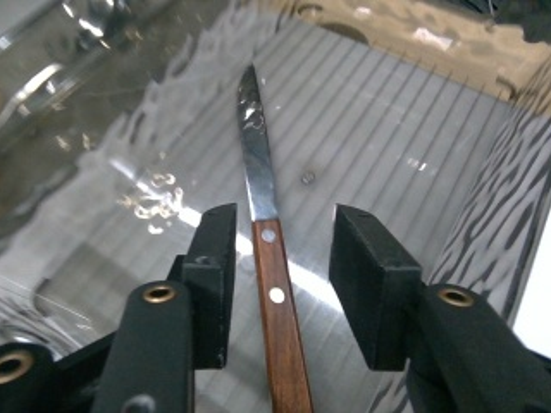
How much more distant from the viewpoint is the point at x=340, y=114 than the point at x=302, y=238 (metres)? Leave out the unit.
Answer: 0.036
please estimate depth for the point at x=457, y=248
In metres, please. Leave out the unit.
Answer: 0.169
Which object has the greater depth, the point at x=513, y=112 or the point at x=28, y=264?
Answer: point at x=513, y=112
What distance separates the point at x=262, y=18 from the camera (metres)? Leave out the unit.
Answer: 0.252
How far away does the point at x=7, y=174 sit from the point where this was shot (metres)? Leave out the unit.
Answer: 0.161
If I drew a straight line from the point at x=457, y=248 to the point at x=513, y=112, how long would it be (metres)? Leave out the unit.
Answer: 0.098
Please compute the straight-line distance between the point at x=7, y=174 and the point at x=262, y=18. In metres, please. Leave out the unit.
Answer: 0.184
